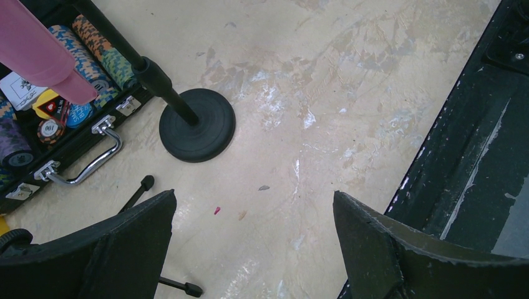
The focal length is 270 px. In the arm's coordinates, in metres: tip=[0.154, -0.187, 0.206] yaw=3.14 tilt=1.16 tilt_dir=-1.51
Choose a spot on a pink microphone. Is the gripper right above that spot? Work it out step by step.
Pink microphone: at (35, 56)
Where the gripper would land: (284, 220)
Error right in the picture ≈ -0.127 m
Error up in the picture ≈ 0.080 m
Picture right, in the arm's axes = (cos(yaw), sin(yaw)) = (cos(3.14), sin(3.14)) = (-1.000, 0.002)
Picture up, in the arm's axes = (-sin(yaw), cos(yaw)) = (-0.002, -1.000)
Move = error right * picture right + error up * picture up = -0.127 * (-1.000, 0.002) + 0.080 * (-0.002, -1.000) = (0.127, -0.080) m
Target = tip + move = (0.154, -0.187) + (0.127, -0.080) = (0.281, -0.267) m
Distance to move = sqrt(0.127^2 + (-0.080)^2) = 0.150 m
Lined up (within 0.02 m)? 0.150 >= 0.02, so no
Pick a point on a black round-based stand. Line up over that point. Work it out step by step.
Black round-based stand: at (195, 142)
Where the gripper would land: (284, 220)
Error right in the picture ≈ -0.116 m
Error up in the picture ≈ 0.101 m
Picture right, in the arm's axes = (cos(yaw), sin(yaw)) = (cos(3.14), sin(3.14)) = (-1.000, 0.002)
Picture up, in the arm's axes = (-sin(yaw), cos(yaw)) = (-0.002, -1.000)
Move = error right * picture right + error up * picture up = -0.116 * (-1.000, 0.002) + 0.101 * (-0.002, -1.000) = (0.116, -0.101) m
Target = tip + move = (0.154, -0.187) + (0.116, -0.101) = (0.270, -0.288) m
Distance to move = sqrt(0.116^2 + (-0.101)^2) = 0.154 m
Lined up before moving (within 0.02 m)? 0.154 >= 0.02, so no
